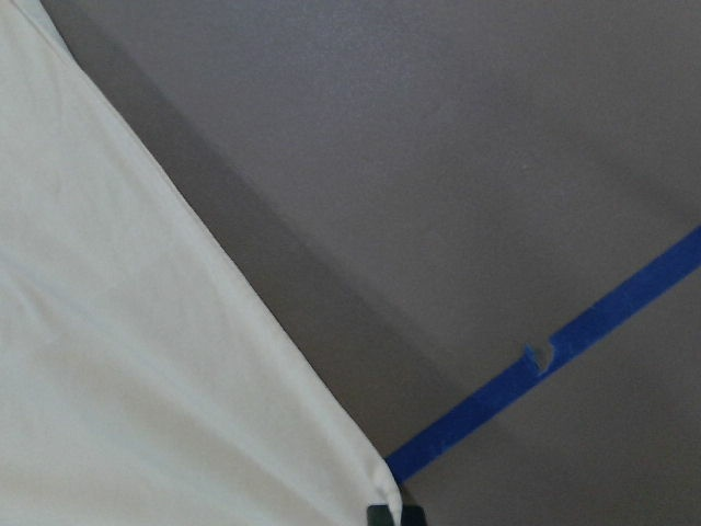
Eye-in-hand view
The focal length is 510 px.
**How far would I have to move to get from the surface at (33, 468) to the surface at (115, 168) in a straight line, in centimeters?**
around 12.9 cm

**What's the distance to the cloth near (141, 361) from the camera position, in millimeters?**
around 200 mm

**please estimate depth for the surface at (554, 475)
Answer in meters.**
around 0.169 m

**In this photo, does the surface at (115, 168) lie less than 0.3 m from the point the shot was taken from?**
yes

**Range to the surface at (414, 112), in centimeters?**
around 19.3 cm

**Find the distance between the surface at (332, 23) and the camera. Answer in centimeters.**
around 20.4 cm

